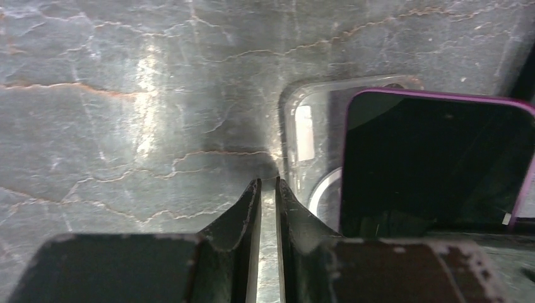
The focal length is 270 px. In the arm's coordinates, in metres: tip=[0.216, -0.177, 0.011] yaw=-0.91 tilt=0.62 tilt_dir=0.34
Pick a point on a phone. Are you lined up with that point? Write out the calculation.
Phone: pixel (439, 149)
Spot straight below the gripper: (267, 183)
Offset right in the picture ≈ 0.062 m
Offset up in the picture ≈ 0.029 m
Picture right, in the arm's axes = (cos(yaw), sin(yaw)) = (cos(-0.91), sin(-0.91)) = (0.614, -0.790)
Picture up, in the arm's axes = (-sin(yaw), cos(yaw)) = (0.790, 0.614)
Move = offset right * picture right + offset up * picture up = 0.062 * (0.614, -0.790) + 0.029 * (0.790, 0.614) = (0.061, -0.031) m
Goal = tip + move = (0.216, -0.177) + (0.061, -0.031) = (0.277, -0.208) m
Length of the move = sqrt(0.061^2 + (-0.031)^2) = 0.068 m
Lined up (within 0.02 m)? 0.068 >= 0.02, so no
